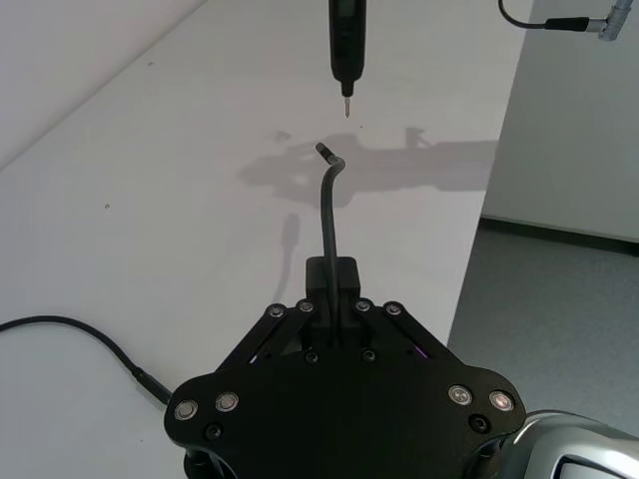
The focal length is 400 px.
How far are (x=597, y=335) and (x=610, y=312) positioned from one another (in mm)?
88

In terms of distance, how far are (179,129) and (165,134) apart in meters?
0.017

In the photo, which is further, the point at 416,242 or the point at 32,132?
the point at 32,132

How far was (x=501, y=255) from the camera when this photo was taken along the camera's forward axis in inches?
48.82

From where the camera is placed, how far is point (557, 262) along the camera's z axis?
3.924 ft

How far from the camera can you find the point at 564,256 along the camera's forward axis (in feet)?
3.951

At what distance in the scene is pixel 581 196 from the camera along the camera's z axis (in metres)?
1.070

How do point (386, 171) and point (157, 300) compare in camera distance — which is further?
point (386, 171)

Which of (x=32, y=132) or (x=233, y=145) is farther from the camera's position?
(x=32, y=132)

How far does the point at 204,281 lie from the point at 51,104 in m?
0.383

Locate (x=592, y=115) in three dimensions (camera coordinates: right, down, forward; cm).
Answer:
(62.7, -29.7, 89.7)

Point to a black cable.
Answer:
(331,272)

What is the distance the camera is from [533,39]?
0.826m

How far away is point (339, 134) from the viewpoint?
40.5 cm

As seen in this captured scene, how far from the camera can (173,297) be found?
1.015 feet

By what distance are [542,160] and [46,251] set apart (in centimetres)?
110.4

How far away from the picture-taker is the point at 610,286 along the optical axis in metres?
1.123

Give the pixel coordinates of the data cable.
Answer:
(324,214)

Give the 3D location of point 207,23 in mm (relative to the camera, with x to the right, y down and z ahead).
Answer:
(-184, -360, 637)
